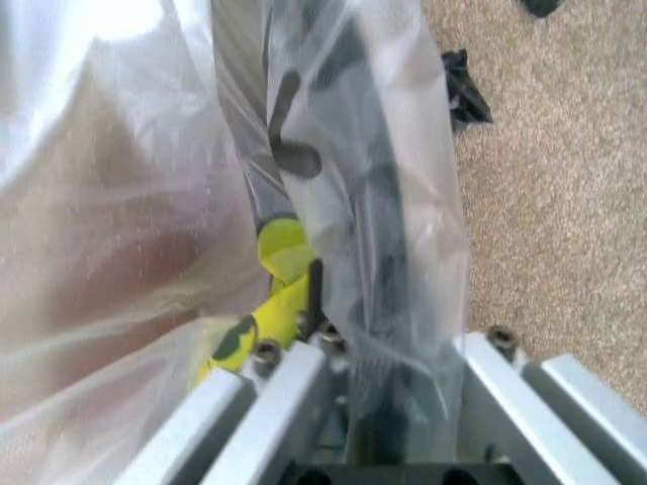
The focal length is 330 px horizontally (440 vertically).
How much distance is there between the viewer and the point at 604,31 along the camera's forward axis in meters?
0.293

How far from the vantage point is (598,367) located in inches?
10.84

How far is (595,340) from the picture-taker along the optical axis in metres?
0.277

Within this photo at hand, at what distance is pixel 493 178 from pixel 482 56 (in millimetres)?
90

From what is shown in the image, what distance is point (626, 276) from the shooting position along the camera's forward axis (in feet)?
0.909

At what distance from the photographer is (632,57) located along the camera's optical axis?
0.288m

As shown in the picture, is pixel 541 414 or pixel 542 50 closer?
pixel 541 414

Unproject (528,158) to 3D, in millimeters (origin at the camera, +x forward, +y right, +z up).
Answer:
(299, 191, 60)

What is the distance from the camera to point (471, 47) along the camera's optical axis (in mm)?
315

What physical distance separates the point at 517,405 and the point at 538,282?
27.2cm

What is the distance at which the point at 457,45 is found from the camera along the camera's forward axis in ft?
1.042

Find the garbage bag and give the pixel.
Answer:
(131, 231)

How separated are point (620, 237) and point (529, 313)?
89 mm

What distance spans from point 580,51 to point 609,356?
20.5cm

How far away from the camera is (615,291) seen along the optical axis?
27.8 cm

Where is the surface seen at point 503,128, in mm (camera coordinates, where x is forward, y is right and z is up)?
(305, 171, 82)

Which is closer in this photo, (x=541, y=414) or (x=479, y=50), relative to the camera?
(x=541, y=414)
